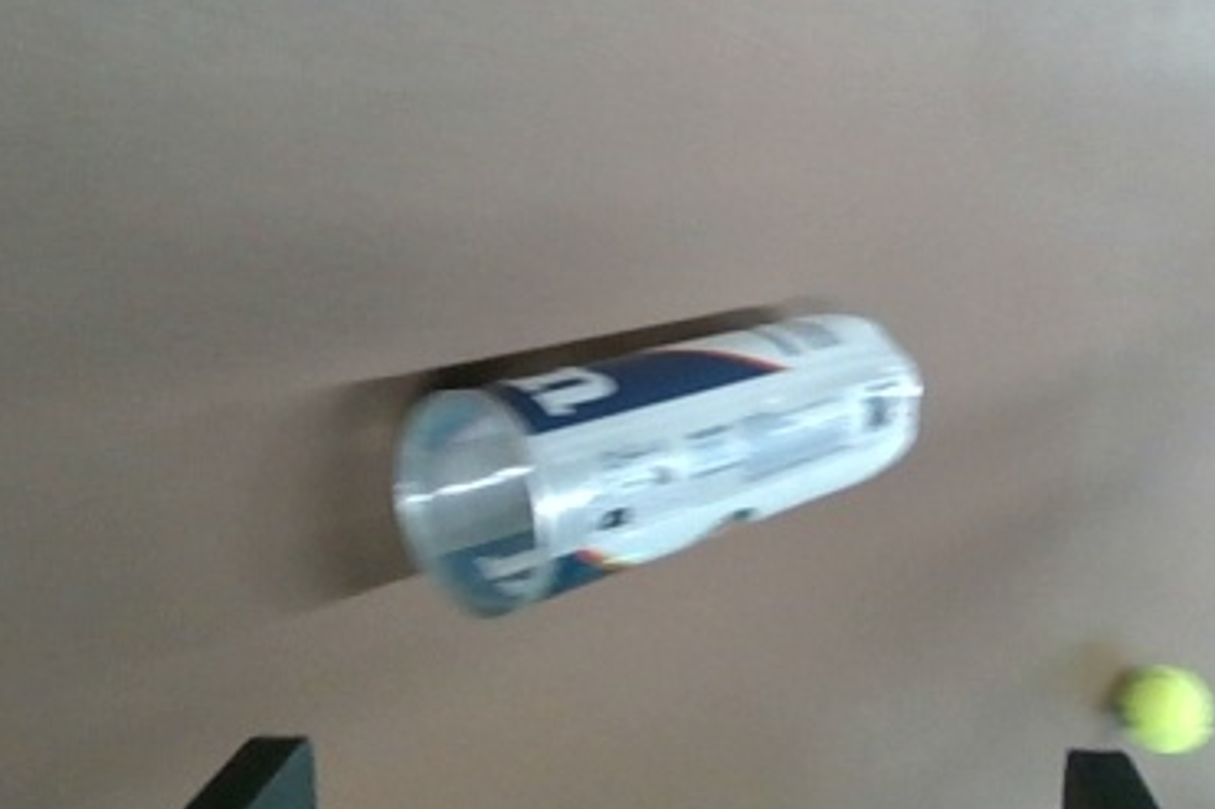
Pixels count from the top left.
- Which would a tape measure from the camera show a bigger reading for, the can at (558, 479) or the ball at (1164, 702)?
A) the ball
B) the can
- A) the ball
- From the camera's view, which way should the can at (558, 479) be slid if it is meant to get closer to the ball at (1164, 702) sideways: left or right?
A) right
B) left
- A) right
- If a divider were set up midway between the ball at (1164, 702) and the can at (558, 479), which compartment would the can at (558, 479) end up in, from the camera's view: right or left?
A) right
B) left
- B) left
